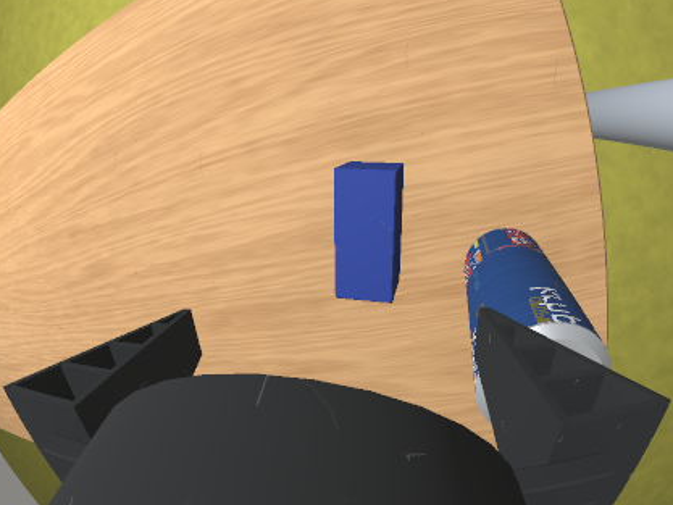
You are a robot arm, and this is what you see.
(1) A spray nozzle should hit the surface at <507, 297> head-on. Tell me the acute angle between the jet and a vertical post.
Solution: ~90°
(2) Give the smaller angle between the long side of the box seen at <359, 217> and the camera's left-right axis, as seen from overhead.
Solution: ~89°
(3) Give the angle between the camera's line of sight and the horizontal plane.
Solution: ~66°
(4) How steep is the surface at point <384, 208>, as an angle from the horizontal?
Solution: ~1°
